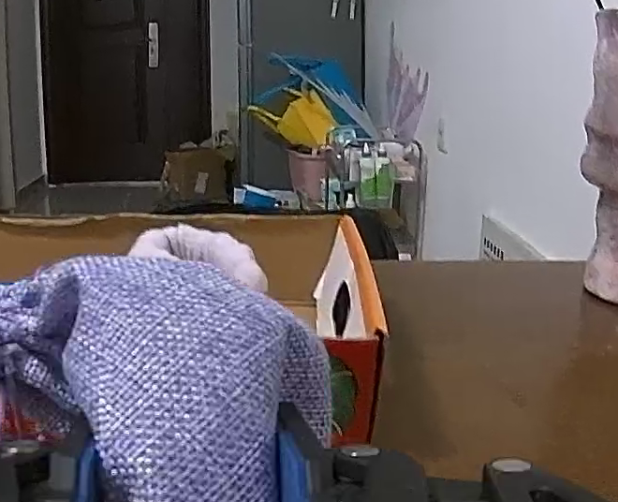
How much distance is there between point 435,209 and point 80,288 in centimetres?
191.2

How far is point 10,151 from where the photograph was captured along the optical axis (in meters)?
3.880

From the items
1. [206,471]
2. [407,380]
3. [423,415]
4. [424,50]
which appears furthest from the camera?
[424,50]

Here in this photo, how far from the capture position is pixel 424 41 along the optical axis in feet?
6.812

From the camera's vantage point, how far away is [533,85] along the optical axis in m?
1.314

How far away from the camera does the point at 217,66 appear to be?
4.740 m

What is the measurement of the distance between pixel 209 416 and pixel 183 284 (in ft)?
0.105

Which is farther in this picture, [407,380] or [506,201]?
[506,201]

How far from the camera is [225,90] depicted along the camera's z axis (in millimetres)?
4789

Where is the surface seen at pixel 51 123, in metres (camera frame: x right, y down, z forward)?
(-1.827, -0.927, 4.698)

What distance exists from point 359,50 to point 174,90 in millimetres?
2069

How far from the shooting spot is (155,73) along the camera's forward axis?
4.690 meters

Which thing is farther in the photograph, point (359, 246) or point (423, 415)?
point (359, 246)

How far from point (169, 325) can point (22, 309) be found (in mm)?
42

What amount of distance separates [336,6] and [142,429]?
308.1 cm

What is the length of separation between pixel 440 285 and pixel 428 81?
1.558 meters

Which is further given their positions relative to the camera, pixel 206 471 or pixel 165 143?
pixel 165 143

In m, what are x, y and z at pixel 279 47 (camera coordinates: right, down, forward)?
(-0.114, -0.898, 3.000)

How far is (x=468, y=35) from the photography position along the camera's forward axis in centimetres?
167.5

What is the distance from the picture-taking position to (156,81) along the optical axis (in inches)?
185.36

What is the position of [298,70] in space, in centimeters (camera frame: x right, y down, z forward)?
(-3.1, -70.1, 266.8)

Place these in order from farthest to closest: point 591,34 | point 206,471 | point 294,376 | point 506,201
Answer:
point 506,201
point 591,34
point 294,376
point 206,471

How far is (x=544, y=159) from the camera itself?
1.281 metres
